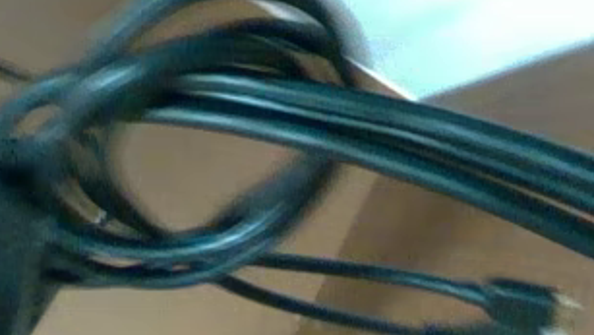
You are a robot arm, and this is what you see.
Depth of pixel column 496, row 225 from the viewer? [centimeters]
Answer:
Roughly 69.1 cm from the viewpoint.
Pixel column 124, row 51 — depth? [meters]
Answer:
Around 0.124 m.
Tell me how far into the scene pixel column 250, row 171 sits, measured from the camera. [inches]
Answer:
Somewhere near 40.8 in.
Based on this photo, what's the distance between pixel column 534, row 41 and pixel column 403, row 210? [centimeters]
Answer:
approx 29.2 cm
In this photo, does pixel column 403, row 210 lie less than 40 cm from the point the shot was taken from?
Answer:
No
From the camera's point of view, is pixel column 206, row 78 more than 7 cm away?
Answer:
Yes
